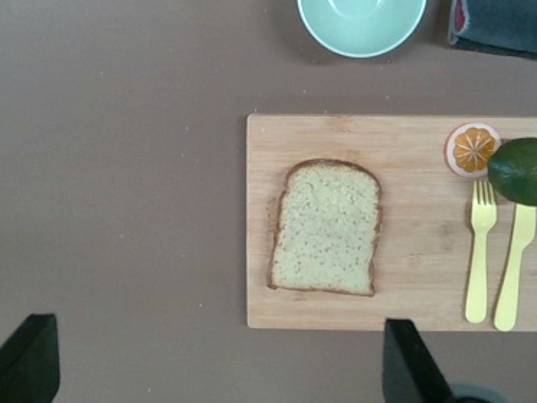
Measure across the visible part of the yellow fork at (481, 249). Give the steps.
Real span ≈ 15.7 cm
Edges: (477, 322), (485, 181)
Apparent span = √((485 − 477)² + (322 − 181)²) = 141 px
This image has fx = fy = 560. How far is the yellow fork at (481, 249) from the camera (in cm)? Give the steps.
Distance from the camera = focal length × real span / apparent span = 560 × 15.7 / 141 = 62.4 cm
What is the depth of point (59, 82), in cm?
59.2
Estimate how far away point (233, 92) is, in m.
0.587
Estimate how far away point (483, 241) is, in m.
0.587
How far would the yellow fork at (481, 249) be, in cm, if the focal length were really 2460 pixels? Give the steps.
Distance from the camera = focal length × real span / apparent span = 2460 × 15.7 / 141 = 273.9 cm
